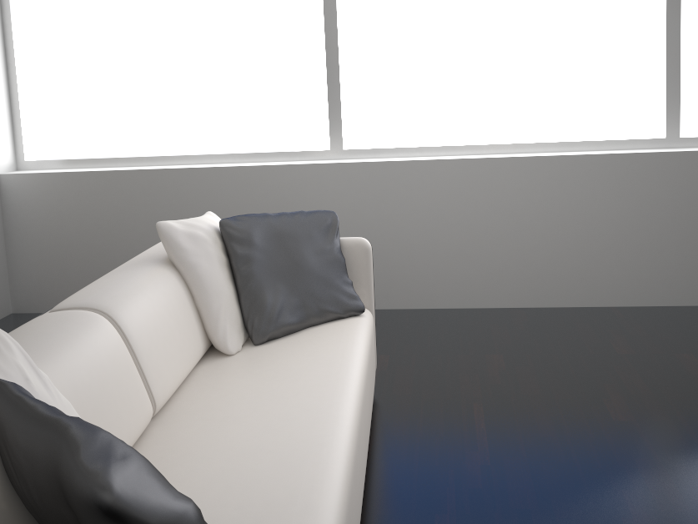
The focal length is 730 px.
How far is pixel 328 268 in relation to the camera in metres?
2.93

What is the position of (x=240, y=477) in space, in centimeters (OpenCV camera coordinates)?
(-25, 50, 177)

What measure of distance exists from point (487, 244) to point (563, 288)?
19.5 inches

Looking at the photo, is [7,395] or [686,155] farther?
[686,155]

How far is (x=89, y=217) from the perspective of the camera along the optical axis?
4452 mm

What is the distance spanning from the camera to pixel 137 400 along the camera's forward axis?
6.60 ft

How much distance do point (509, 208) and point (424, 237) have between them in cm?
51

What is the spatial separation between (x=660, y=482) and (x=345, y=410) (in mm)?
1062

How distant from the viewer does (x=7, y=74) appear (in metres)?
4.52

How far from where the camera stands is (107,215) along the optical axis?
175 inches

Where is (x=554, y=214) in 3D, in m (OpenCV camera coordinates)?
(1.16, -0.27, 4.11)

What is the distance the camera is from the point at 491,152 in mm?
4276

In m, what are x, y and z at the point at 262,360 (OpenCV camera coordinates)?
(-0.29, 0.33, 2.54)

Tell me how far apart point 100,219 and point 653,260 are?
3228mm

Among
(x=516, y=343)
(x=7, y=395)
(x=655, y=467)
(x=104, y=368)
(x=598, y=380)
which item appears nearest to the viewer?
(x=7, y=395)

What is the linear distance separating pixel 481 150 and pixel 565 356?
1377 millimetres

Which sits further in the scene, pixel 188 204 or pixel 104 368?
pixel 188 204

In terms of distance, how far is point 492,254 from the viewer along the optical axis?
4.21m

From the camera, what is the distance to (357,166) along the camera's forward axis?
13.7 ft

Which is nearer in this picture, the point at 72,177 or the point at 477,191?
the point at 477,191

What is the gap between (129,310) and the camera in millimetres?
2163

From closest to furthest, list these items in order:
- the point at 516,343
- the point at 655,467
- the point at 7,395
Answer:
the point at 7,395, the point at 655,467, the point at 516,343

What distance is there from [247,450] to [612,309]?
283cm
